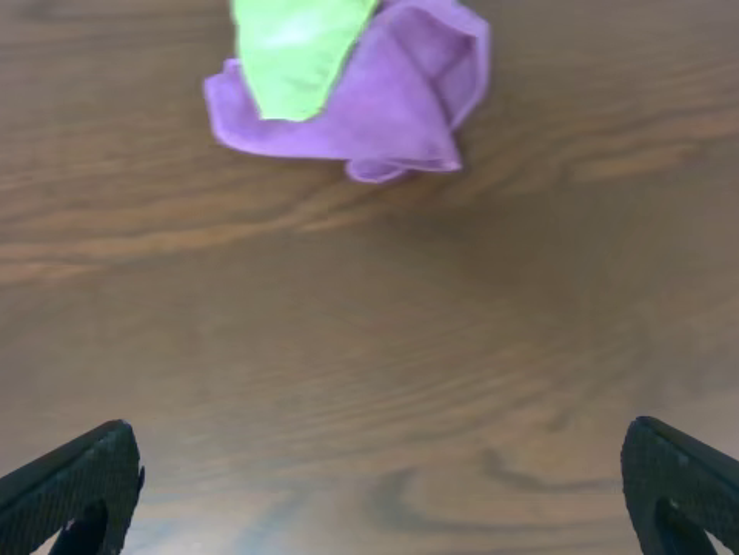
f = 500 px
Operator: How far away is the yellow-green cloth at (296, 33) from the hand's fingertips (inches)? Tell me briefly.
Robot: That's about 14.7 inches.
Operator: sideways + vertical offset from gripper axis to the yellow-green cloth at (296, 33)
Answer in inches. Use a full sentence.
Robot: Move the gripper 2.5 inches to the left and 3.2 inches up.
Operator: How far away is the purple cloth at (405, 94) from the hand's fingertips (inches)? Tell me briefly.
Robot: That's about 12.1 inches.
